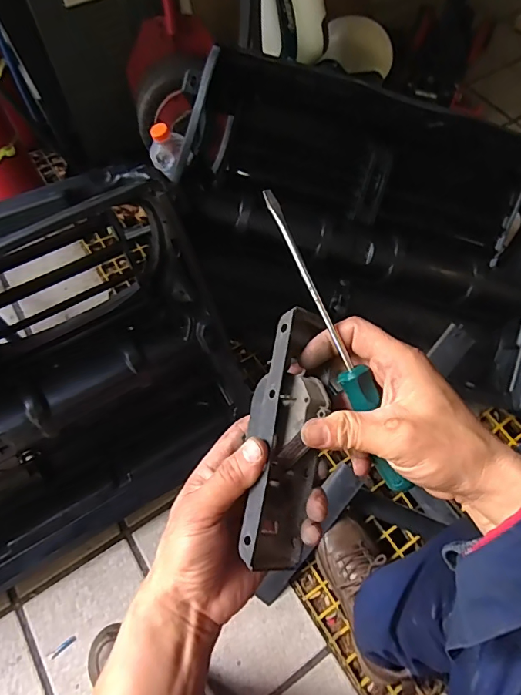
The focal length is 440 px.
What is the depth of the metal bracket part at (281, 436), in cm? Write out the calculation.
Endpoints: (312, 313), (259, 572)
Physical size ~ 18.9 cm
Apparent size = sqrt((312 - 259)**2 + (572 - 313)**2) = 264 px
Depth = focal length * physical size / apparent size = 440 * 18.9 / 264 = 31.5 cm
